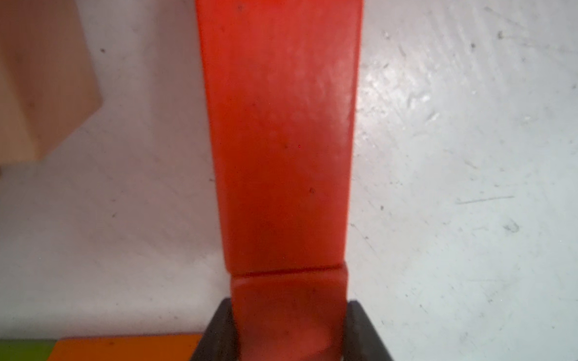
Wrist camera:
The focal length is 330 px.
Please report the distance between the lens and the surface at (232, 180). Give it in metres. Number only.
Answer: 0.069
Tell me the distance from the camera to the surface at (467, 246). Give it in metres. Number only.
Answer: 0.130
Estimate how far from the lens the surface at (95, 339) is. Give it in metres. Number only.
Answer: 0.129
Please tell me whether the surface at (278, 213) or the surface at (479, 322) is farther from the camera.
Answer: surface at (479, 322)
